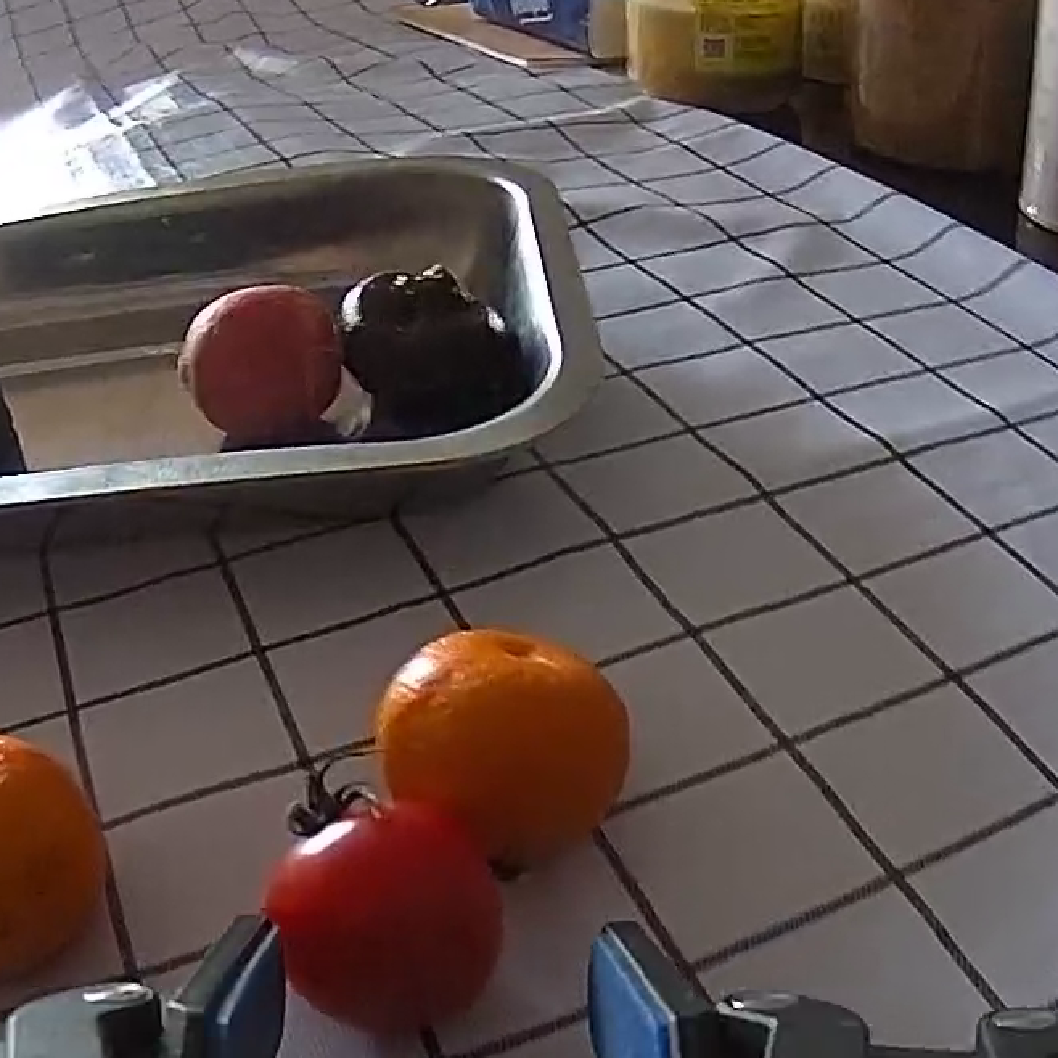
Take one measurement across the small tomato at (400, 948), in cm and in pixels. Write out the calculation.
Actual size: about 3.2 cm
Endpoints: (342, 820), (436, 1026)
Size in the image = sqrt((436 - 342)^2 + (1026 - 820)^2) = 226 px
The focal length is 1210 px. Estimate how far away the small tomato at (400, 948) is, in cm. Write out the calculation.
Distance = focal length * actual size / size in the image = 1210 * 3.2 / 226 = 17.1 cm
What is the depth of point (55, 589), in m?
0.268
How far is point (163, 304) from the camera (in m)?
0.360
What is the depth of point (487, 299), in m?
0.338
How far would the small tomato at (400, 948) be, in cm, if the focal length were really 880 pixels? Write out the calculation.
Distance = focal length * actual size / size in the image = 880 * 3.2 / 226 = 12.5 cm
